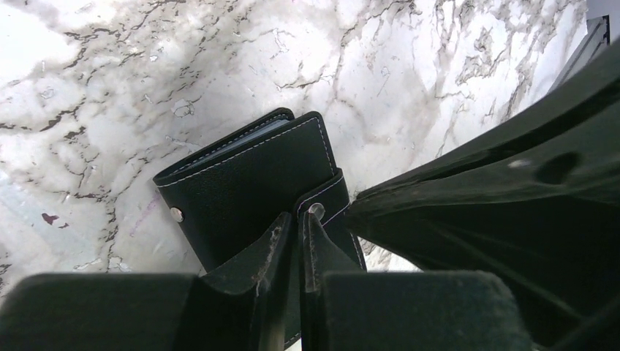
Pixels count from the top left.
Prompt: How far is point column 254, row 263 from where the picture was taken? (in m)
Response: The depth is 0.086 m.

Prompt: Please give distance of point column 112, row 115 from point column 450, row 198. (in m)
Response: Around 0.121 m.

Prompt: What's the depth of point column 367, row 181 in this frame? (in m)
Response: 0.206 m or so.

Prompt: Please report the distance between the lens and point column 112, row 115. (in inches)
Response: About 4.6 in from the camera.

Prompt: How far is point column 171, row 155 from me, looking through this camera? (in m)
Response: The depth is 0.131 m.

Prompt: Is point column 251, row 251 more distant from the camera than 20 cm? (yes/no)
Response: no

